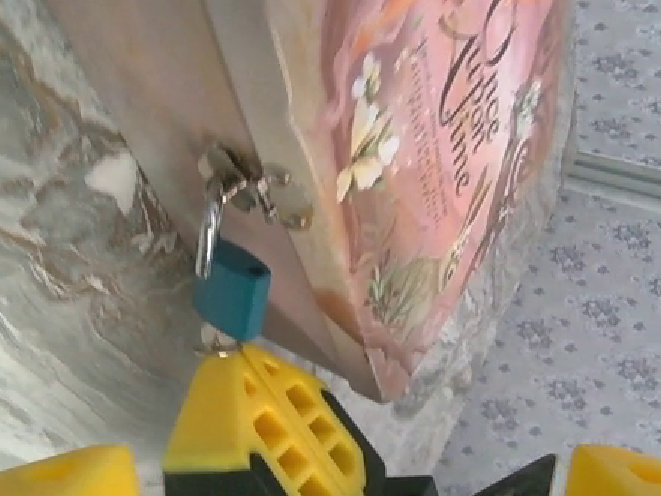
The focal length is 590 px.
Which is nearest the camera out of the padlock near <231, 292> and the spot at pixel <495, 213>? the padlock near <231, 292>
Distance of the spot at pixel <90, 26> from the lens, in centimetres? 15.6 cm
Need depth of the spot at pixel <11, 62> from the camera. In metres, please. 0.160 m
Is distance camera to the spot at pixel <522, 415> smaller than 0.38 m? no
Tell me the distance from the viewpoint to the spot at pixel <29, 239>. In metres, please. 0.180 m
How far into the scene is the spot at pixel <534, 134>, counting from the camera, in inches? 11.0 in
